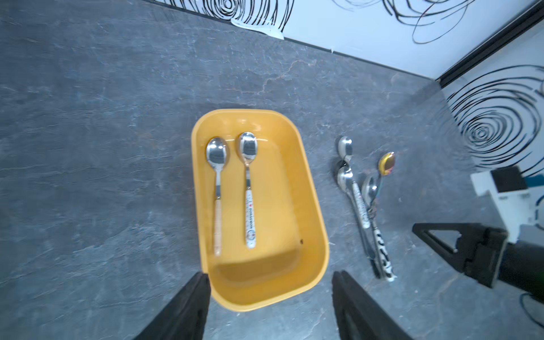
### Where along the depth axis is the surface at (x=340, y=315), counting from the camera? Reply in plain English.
The scene depth at the surface at (x=340, y=315) is 8.4 cm.

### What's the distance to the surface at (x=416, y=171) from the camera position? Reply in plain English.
The surface at (x=416, y=171) appears at a camera distance of 46.9 cm.

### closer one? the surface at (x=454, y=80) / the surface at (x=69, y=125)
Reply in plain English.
Looking at the surface at (x=454, y=80) and the surface at (x=69, y=125), the camera sits closer to the surface at (x=69, y=125).

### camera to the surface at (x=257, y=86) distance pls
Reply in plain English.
The distance between the camera and the surface at (x=257, y=86) comes out to 40.4 cm.

